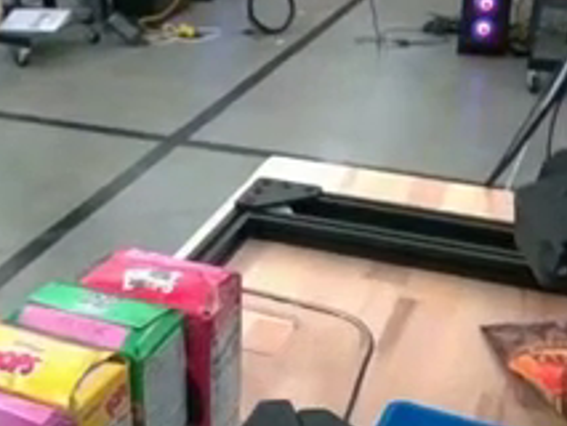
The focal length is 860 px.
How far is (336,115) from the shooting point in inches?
139.85

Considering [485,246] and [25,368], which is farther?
[485,246]

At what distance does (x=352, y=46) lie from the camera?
444.8 cm

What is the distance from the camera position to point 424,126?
3479 mm

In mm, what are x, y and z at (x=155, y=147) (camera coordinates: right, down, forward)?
(-480, -237, 3205)

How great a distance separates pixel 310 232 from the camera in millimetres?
718

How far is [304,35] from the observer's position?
15.229 feet

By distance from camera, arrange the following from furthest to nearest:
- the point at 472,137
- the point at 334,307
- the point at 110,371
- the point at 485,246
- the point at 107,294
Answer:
the point at 472,137
the point at 485,246
the point at 334,307
the point at 107,294
the point at 110,371

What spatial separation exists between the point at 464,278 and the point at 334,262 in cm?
10.2

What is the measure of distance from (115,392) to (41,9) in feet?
14.742

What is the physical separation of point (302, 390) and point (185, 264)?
16.3cm

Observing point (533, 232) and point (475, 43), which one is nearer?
point (533, 232)

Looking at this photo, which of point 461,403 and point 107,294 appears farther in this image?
point 461,403

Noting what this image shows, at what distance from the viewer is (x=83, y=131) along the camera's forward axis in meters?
3.326

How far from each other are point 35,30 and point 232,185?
180.0 centimetres

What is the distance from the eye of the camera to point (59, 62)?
410.0 cm

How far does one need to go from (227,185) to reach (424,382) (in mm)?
2396

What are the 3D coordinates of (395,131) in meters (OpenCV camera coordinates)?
(0.421, -0.305, 3.411)

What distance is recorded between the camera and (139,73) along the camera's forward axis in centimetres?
400.3

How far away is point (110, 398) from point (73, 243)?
2246 millimetres

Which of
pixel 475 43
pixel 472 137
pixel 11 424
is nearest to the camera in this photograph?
pixel 11 424

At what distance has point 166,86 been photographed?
12.516ft

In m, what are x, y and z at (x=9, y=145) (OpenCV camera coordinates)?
(-1.031, -0.252, 3.191)
